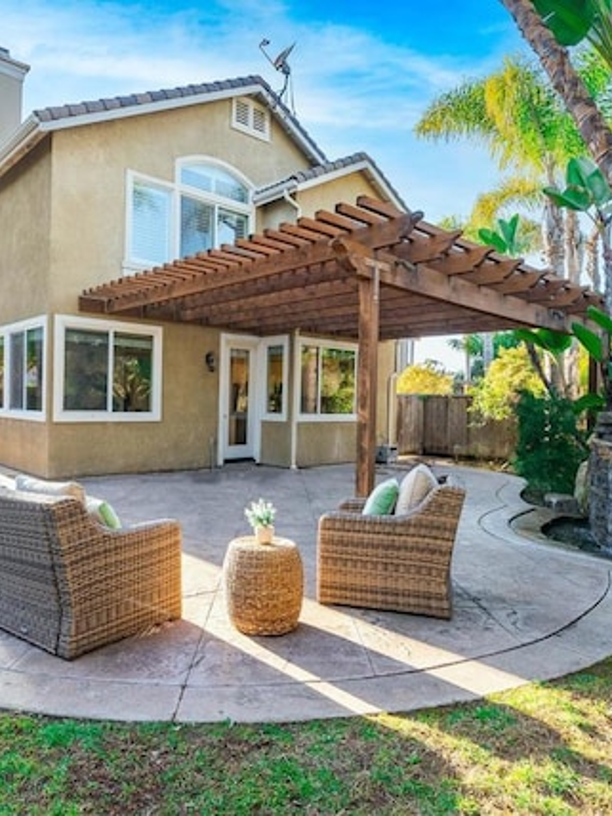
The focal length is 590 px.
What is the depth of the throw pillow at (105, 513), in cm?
381.6
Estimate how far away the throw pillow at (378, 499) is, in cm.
439.1
